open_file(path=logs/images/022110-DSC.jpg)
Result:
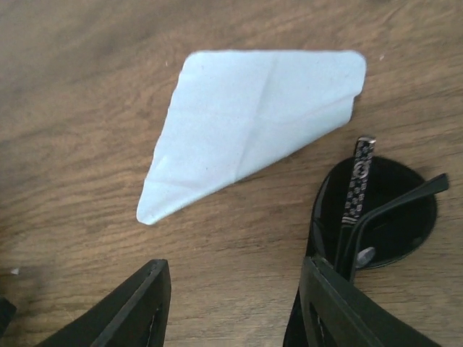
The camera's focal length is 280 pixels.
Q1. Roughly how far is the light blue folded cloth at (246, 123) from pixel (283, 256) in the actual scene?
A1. 8.9 centimetres

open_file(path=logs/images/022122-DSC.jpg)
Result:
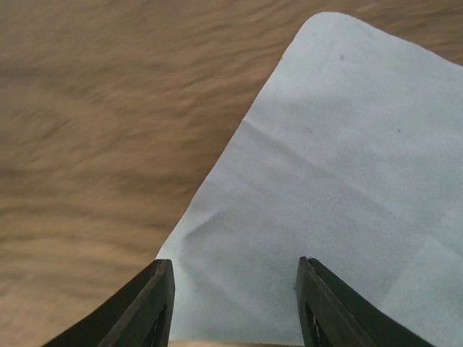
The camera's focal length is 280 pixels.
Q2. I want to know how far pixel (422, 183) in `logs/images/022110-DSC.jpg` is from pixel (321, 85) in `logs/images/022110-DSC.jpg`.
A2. 8.2 centimetres

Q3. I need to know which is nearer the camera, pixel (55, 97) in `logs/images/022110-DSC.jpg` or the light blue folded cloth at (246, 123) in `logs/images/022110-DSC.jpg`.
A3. the light blue folded cloth at (246, 123) in `logs/images/022110-DSC.jpg`

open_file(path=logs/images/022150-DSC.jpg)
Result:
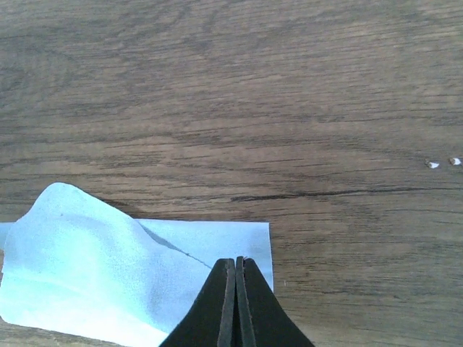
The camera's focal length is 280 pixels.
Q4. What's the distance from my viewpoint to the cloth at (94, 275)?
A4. 13.2 centimetres

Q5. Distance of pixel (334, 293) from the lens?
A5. 11.2 centimetres

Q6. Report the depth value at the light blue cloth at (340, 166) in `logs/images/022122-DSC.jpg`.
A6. 9.9 centimetres

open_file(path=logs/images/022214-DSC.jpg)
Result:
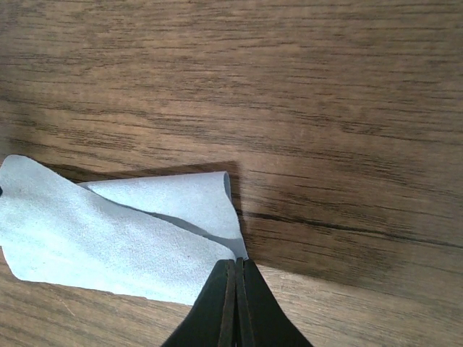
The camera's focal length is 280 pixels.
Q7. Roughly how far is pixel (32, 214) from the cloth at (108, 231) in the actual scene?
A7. 4.1 centimetres

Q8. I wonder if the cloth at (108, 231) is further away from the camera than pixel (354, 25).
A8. yes

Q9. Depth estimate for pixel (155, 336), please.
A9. 13.2 centimetres

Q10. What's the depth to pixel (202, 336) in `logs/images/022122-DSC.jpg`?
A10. 10.5 centimetres

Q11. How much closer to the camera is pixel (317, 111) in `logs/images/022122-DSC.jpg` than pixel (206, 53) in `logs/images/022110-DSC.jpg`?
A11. 11.9 centimetres

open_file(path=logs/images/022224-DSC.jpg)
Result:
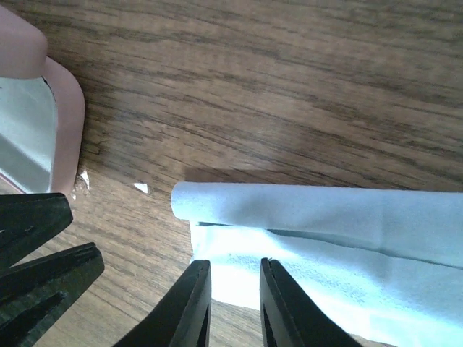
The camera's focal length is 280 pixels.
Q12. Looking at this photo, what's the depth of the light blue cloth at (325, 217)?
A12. 9.2 centimetres

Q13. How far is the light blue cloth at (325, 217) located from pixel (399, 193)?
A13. 2.3 centimetres

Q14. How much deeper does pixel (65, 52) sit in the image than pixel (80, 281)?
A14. 2.6 centimetres

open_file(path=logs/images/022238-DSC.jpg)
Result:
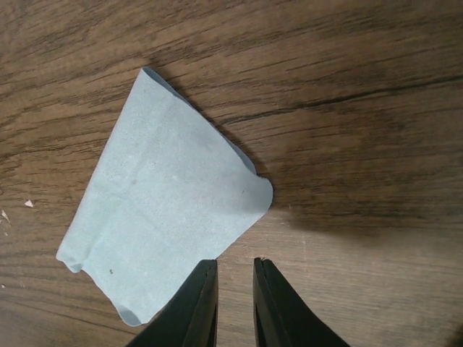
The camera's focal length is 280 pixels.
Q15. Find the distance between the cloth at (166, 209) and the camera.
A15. 13.3 centimetres

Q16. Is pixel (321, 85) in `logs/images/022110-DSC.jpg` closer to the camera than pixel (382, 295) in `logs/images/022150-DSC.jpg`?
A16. no

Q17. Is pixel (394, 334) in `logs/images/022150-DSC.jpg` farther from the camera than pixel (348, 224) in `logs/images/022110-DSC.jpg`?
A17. no

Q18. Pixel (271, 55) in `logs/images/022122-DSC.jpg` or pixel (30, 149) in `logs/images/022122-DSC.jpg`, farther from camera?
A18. pixel (30, 149) in `logs/images/022122-DSC.jpg`

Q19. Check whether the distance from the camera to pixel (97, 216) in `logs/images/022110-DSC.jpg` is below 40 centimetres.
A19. yes

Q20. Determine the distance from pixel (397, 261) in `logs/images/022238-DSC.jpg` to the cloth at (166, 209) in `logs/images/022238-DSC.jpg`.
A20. 9.6 centimetres

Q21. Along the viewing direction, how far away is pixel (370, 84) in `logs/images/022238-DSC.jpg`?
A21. 8.4 centimetres

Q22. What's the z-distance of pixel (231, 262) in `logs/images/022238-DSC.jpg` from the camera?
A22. 12.8 centimetres

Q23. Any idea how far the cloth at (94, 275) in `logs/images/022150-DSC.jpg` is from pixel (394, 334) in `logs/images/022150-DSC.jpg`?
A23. 13.0 centimetres

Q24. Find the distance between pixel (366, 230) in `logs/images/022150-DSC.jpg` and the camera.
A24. 11.3 centimetres

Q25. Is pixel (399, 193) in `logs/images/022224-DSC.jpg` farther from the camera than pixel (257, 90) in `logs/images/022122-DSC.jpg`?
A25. no

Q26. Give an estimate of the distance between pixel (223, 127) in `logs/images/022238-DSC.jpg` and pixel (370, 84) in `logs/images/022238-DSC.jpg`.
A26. 5.2 centimetres

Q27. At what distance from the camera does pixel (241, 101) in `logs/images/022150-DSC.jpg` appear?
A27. 13.0 centimetres

